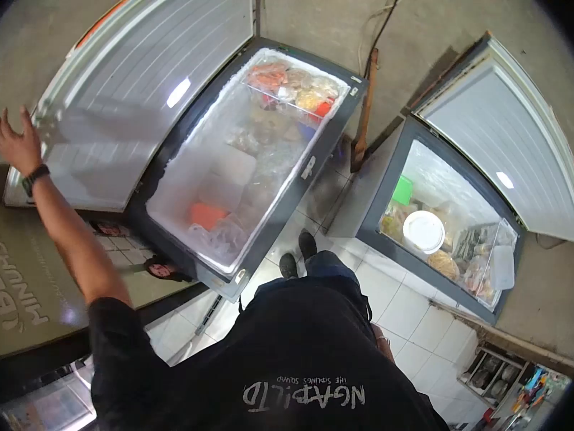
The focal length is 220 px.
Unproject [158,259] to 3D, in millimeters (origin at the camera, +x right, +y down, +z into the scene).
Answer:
(-498, 174, 746)

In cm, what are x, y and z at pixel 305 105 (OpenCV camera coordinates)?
(8.4, -45.9, 83.7)

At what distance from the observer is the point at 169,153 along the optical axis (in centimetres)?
78.6

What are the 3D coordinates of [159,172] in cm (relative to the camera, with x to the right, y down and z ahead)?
(-51.8, -17.5, 78.2)

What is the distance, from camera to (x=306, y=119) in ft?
3.04

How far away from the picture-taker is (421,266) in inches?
29.05

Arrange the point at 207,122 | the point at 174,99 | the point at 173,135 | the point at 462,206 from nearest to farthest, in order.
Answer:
1. the point at 174,99
2. the point at 173,135
3. the point at 207,122
4. the point at 462,206

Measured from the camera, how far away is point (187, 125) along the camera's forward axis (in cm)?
78.2

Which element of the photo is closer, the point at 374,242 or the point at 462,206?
the point at 374,242

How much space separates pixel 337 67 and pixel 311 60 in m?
0.12

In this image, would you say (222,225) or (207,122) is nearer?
(207,122)

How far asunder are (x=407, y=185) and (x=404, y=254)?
496 millimetres

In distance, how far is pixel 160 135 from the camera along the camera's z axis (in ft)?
2.30

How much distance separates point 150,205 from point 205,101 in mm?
495

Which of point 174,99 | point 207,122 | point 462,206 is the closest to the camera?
point 174,99

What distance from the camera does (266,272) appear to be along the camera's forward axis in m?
1.36

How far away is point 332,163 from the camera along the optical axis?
144.6 centimetres

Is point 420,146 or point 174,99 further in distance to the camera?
point 420,146

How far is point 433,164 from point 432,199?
14.72 inches

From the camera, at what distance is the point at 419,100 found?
68.3 centimetres

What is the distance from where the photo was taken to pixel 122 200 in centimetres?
68.3

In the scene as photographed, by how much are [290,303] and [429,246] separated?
80.1 cm

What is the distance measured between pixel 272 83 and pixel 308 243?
1.00m
